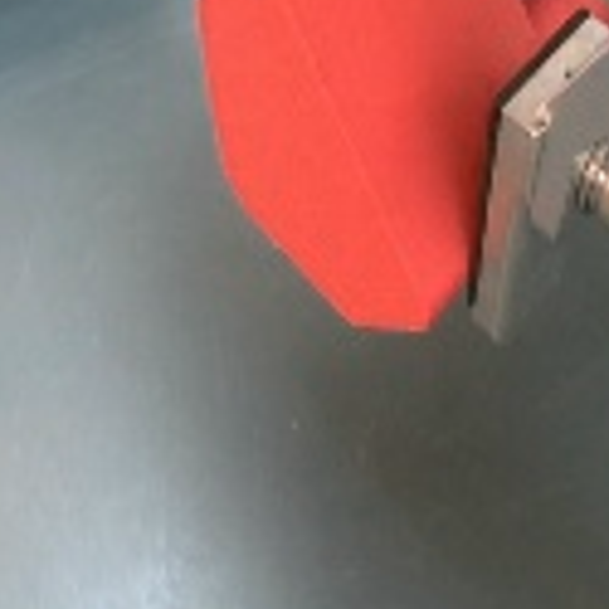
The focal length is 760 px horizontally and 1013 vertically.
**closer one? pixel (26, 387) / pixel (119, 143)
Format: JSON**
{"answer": "pixel (26, 387)"}

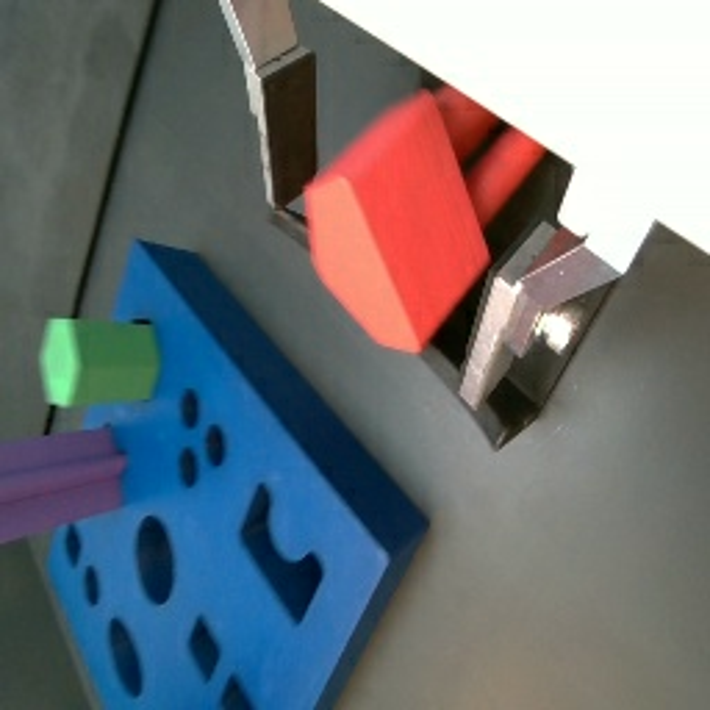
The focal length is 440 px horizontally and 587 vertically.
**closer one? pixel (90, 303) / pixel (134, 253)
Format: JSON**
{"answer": "pixel (134, 253)"}

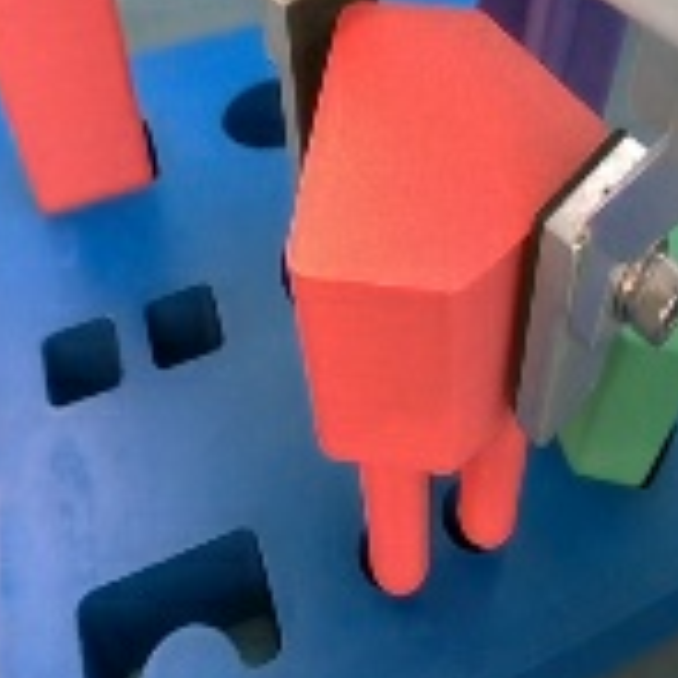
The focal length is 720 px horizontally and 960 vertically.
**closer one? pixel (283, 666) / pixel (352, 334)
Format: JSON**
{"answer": "pixel (352, 334)"}

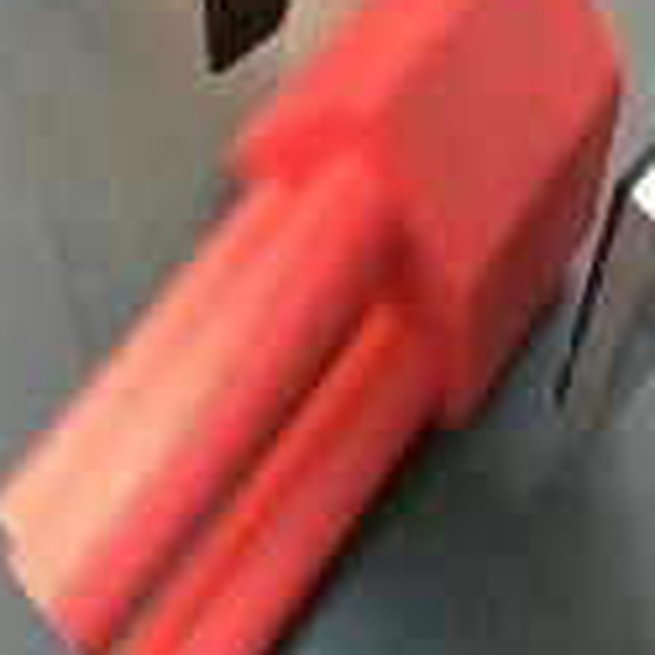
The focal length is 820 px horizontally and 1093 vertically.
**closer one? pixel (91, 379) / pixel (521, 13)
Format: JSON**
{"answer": "pixel (521, 13)"}

